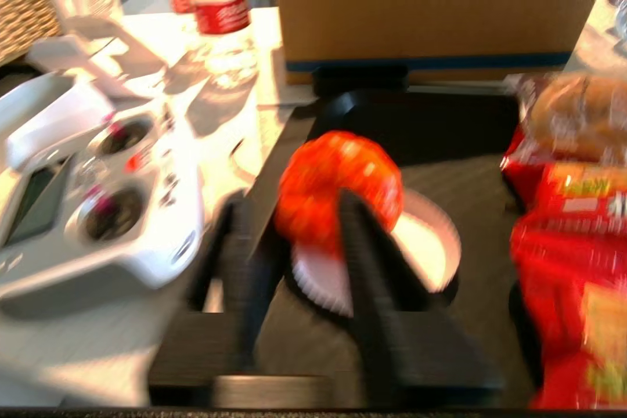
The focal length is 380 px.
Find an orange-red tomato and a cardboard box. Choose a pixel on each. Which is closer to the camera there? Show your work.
Orange-red tomato: pixel (339, 161), depth: about 22.1 cm
Cardboard box: pixel (460, 39), depth: about 36.0 cm
Comparison: 22.1 < 36.0
Answer: orange-red tomato
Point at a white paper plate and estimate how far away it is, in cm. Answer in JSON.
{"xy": [424, 233], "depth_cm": 26.3}
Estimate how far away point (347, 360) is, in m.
0.21
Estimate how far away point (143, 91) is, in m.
0.48
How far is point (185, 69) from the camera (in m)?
0.52
